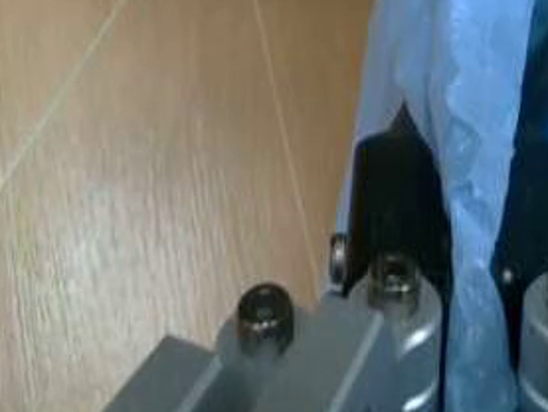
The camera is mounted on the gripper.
[INFO] camera-nearest of the spot at (214, 105) and the spot at (446, 226): The spot at (446, 226)
[INFO] range delta the spot at (143, 153) minus the spot at (523, 234): 10.7 in
[INFO] sensor-to-spot at (70, 387) distance: 13.4 in
[INFO] the spot at (143, 153) / the spot at (214, 105) distance: 1.7 in
[INFO] the spot at (38, 90) or the spot at (452, 147) farther away: The spot at (38, 90)
[INFO] estimated 3D distance, the spot at (523, 234) to the spot at (70, 387): 11.3 in
